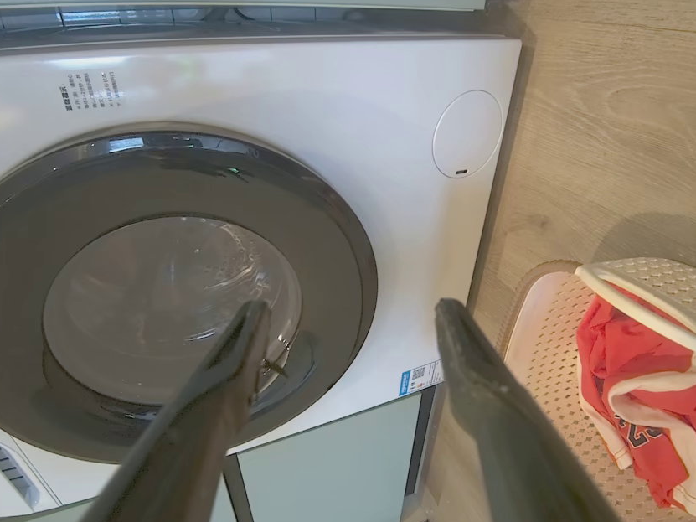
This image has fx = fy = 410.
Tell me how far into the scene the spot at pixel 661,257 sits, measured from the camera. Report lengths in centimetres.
The camera is 43 cm from the spot at pixel 661,257.

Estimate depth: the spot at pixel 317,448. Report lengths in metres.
It's 0.79 m away.

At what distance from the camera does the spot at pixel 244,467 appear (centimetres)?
Roughly 74 cm from the viewpoint.

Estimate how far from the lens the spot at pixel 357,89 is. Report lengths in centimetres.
46 cm or so.

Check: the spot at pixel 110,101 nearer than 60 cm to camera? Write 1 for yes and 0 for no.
1

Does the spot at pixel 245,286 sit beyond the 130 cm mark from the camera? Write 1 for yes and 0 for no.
0

